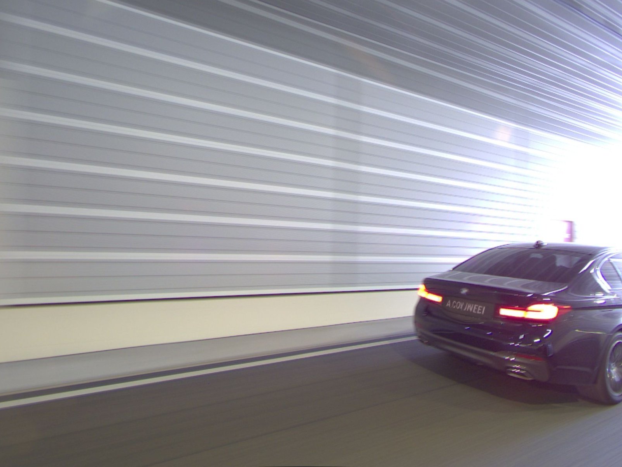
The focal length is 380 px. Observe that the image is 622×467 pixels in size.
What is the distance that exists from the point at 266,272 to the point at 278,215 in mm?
861

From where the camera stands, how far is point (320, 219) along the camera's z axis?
6.28m

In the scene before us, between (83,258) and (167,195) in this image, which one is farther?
(167,195)

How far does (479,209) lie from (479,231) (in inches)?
18.2

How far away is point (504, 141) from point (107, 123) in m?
8.07

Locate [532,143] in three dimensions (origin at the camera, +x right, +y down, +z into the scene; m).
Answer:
(5.38, -2.08, 9.35)

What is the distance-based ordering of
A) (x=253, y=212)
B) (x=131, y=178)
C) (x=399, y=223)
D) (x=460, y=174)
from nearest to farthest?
(x=131, y=178)
(x=253, y=212)
(x=399, y=223)
(x=460, y=174)

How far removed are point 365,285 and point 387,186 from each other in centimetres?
179

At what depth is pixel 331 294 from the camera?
6386mm

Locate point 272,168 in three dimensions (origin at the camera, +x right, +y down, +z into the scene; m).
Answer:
(-0.58, -0.95, 5.81)

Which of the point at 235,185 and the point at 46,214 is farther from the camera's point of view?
the point at 235,185

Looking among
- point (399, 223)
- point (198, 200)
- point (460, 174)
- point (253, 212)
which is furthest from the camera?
point (460, 174)

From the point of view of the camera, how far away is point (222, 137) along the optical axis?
17.7 ft

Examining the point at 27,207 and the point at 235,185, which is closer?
the point at 27,207

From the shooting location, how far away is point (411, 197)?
7334 mm

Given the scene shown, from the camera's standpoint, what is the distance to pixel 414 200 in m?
7.35

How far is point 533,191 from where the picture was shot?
9419mm

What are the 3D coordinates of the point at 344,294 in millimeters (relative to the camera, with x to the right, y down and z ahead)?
(565, 994, 6510)

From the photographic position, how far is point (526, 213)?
9233 millimetres

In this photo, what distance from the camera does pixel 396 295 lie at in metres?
3.82

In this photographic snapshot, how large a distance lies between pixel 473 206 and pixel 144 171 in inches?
258

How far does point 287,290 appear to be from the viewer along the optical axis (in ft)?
19.7

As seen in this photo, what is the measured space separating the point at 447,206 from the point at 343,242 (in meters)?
2.70
